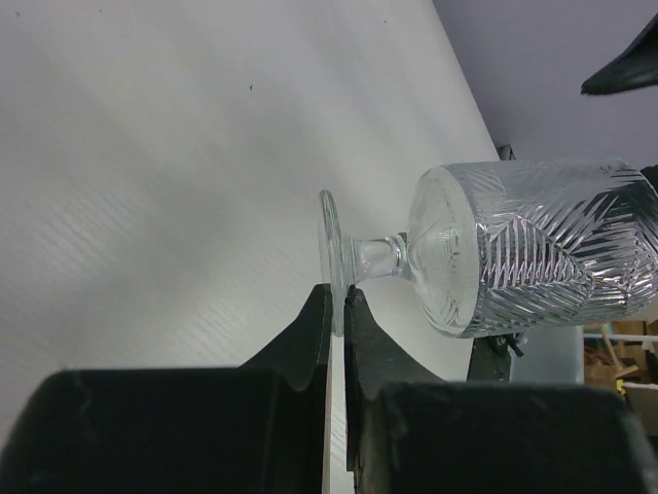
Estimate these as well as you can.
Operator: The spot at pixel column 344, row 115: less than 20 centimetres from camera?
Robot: no
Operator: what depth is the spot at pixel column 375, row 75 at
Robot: 41.1 centimetres
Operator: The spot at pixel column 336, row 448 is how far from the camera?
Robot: 28.5 centimetres
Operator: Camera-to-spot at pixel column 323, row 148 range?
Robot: 32.5 centimetres
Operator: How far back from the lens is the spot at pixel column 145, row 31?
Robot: 21.9 centimetres
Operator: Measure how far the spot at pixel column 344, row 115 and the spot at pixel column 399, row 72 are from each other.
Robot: 14.4 centimetres
